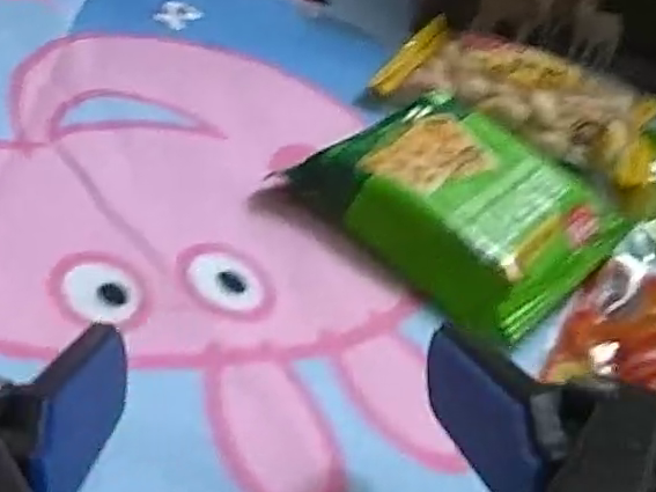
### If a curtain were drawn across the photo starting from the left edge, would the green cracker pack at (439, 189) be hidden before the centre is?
no

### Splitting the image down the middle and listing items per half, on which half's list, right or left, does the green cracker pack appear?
right

